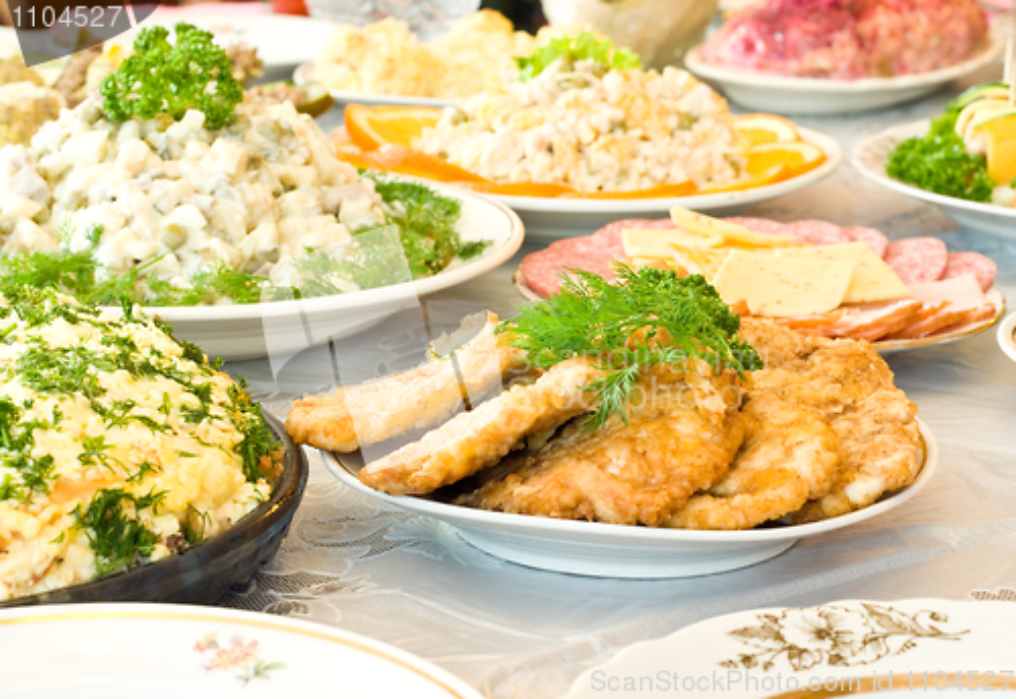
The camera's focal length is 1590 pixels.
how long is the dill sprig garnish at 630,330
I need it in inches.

4 in

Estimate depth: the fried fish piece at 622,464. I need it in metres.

0.61 m

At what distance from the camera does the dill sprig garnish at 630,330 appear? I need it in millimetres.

631 mm

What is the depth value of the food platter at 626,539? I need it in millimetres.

595 mm

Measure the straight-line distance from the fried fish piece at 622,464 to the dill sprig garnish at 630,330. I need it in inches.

2 in

